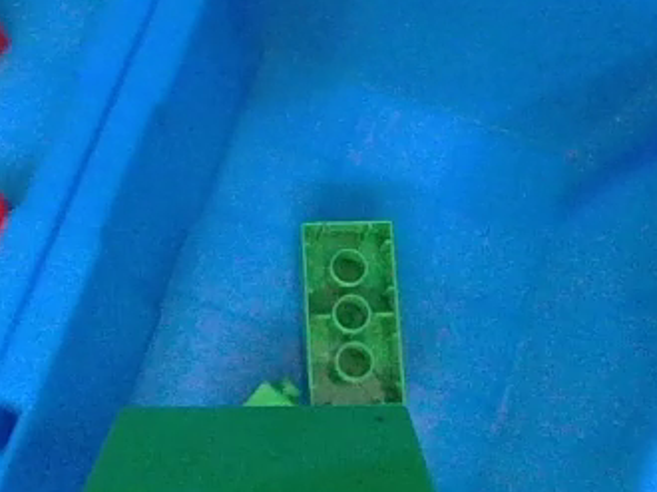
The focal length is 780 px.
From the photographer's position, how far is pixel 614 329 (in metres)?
0.219

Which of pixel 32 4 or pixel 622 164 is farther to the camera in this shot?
pixel 32 4

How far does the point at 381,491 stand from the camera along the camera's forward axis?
0.225 feet

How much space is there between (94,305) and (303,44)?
145 mm

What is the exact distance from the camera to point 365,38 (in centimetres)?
27.7

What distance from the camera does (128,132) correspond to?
0.598 ft

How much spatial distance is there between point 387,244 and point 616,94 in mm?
87

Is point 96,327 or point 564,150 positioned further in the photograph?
point 564,150

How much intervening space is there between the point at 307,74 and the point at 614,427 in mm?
173

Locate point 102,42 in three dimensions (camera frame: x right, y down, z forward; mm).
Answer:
(-56, -50, 187)

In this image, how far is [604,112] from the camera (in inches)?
10.49

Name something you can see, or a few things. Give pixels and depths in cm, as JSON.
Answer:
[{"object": "slim green brick", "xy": [349, 309], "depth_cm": 27.3}]

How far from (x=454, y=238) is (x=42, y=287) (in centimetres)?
17.0

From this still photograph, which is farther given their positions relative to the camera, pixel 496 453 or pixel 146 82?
pixel 496 453

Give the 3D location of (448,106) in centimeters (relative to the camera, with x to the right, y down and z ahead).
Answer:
(4.5, -5.3, 30.4)

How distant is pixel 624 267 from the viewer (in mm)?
226

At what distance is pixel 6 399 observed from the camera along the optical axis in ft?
0.540

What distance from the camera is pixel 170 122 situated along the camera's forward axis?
0.665 feet
